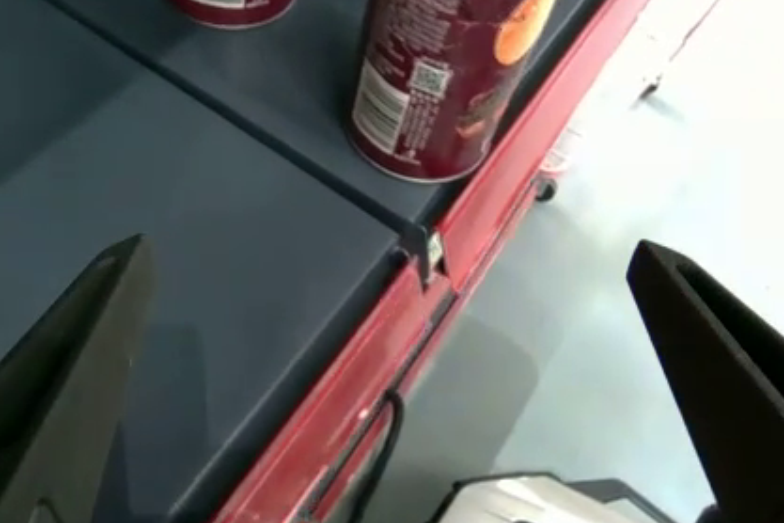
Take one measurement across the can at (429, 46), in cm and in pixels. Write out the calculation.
Actual span: about 5.8 cm
Edge pixels: (364, 33), (523, 65)
Span in the image = sqrt((523 - 364)^2 + (65 - 33)^2) = 162 px
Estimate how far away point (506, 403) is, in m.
1.239
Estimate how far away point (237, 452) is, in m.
0.206
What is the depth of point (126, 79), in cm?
27.3
